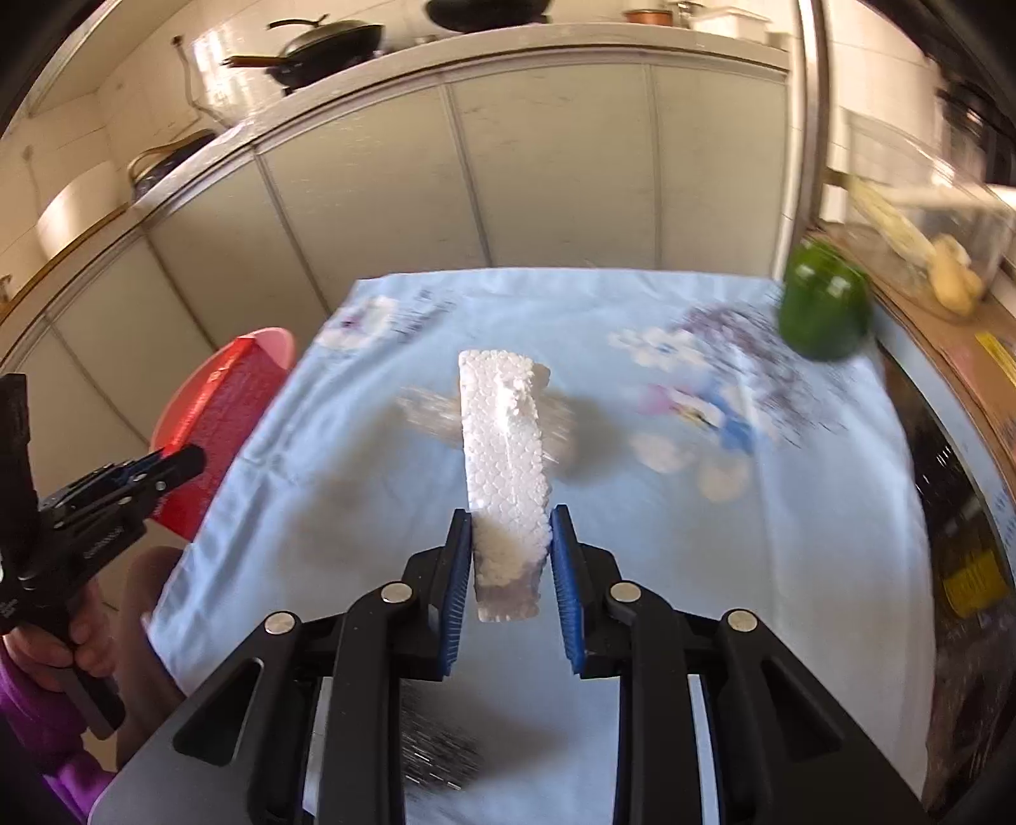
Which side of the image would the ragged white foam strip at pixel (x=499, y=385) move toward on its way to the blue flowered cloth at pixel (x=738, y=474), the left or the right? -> right
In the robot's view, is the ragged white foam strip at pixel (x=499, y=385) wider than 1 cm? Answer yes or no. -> Yes.
